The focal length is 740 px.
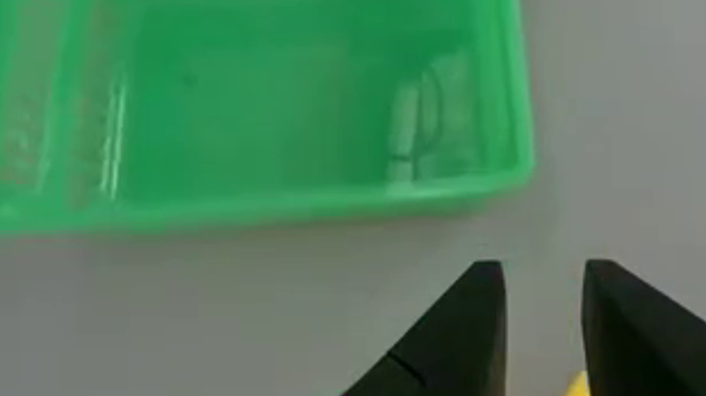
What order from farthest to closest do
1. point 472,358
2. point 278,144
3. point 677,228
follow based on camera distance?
point 278,144 > point 677,228 > point 472,358

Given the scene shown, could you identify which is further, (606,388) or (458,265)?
(458,265)

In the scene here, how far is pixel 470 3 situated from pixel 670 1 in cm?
6.9

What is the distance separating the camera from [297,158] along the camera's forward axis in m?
0.254

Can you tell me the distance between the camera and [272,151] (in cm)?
25.7

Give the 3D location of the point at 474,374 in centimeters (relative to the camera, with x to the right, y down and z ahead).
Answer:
(1.2, 1.7, 7.1)

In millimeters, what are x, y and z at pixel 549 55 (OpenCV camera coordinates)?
(67, -48, 244)

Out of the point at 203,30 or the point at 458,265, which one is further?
the point at 203,30

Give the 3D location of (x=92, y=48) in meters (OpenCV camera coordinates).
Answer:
(-0.085, -0.050, 0.266)

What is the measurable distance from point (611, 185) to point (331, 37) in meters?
0.109

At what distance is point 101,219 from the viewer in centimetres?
21.6

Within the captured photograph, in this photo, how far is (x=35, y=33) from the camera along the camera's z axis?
0.244 metres

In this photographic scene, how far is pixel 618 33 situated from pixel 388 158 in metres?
0.089

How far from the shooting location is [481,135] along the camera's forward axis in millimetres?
233

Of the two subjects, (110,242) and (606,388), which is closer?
(606,388)

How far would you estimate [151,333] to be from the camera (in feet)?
0.843

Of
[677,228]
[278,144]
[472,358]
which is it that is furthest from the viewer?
[278,144]

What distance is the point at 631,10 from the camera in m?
0.241

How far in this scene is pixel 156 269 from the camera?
0.857 feet

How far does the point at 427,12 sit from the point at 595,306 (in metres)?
0.184

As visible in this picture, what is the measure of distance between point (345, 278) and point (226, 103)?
74mm

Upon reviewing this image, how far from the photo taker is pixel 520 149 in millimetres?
183

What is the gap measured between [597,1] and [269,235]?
0.137 metres
